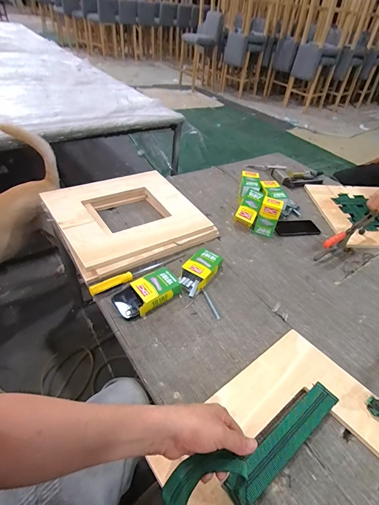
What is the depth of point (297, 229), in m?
1.051
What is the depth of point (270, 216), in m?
0.956
